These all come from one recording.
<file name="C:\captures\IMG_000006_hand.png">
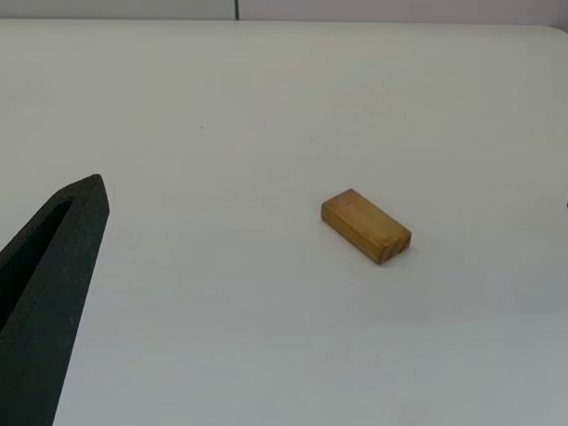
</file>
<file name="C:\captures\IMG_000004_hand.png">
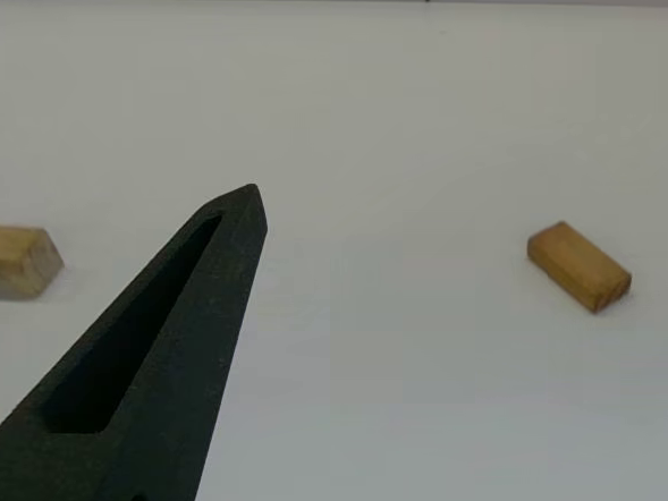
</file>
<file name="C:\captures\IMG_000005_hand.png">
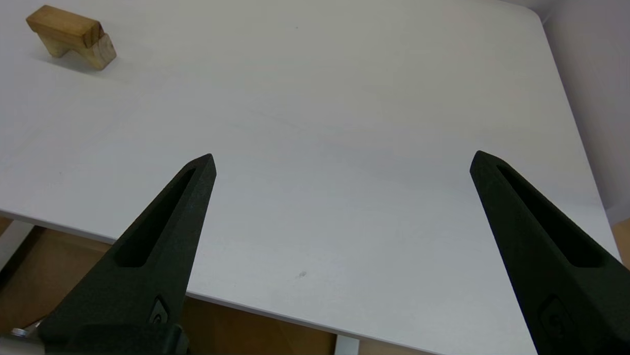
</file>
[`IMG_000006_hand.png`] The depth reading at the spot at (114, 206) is 43 centimeters.
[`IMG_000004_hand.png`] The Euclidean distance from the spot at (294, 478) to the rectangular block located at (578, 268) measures 18 centimeters.
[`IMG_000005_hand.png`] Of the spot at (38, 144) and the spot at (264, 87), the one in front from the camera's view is the spot at (38, 144).
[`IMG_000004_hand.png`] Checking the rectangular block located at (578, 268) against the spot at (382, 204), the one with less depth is the rectangular block located at (578, 268).
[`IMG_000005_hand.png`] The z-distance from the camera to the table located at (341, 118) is 37 centimeters.
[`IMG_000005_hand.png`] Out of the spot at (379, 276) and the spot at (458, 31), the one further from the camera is the spot at (458, 31).
